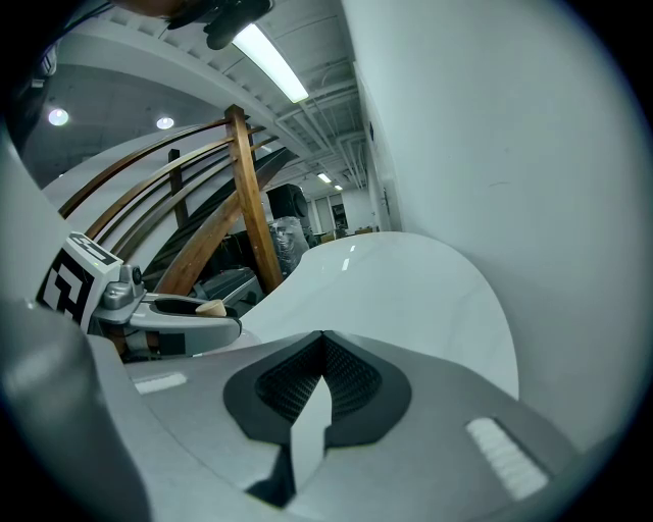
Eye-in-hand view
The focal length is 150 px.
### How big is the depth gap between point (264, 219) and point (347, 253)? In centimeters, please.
70.7

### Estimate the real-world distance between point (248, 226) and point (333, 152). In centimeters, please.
227.7

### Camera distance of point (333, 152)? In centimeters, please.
255.6

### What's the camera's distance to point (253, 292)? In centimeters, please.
107.4

